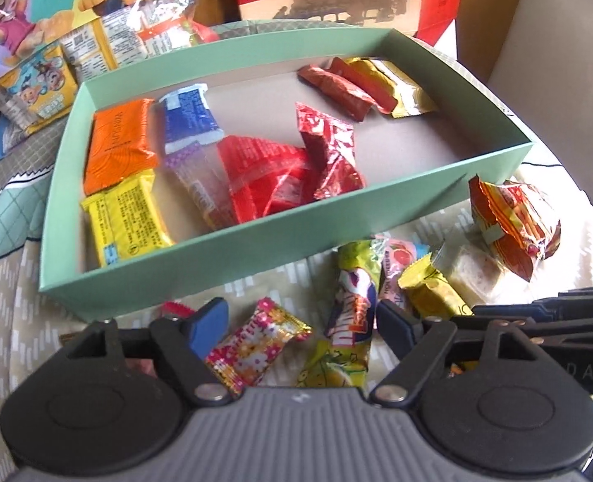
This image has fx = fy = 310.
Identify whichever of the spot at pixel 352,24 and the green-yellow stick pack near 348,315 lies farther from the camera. Looks like the spot at pixel 352,24.
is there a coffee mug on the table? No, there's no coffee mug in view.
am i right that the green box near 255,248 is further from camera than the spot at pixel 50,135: No
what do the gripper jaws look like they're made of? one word Plastic
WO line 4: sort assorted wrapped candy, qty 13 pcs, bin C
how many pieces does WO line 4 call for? 13 pcs
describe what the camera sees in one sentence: A black gripper is in front of an open green box holding colorful wrapped snacks, with more packets lying on the patterned cloth around it.
